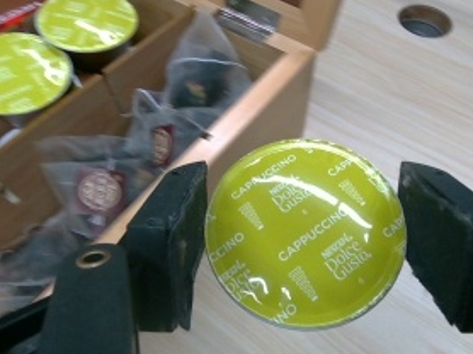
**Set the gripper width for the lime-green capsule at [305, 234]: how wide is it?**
4.8 centimeters

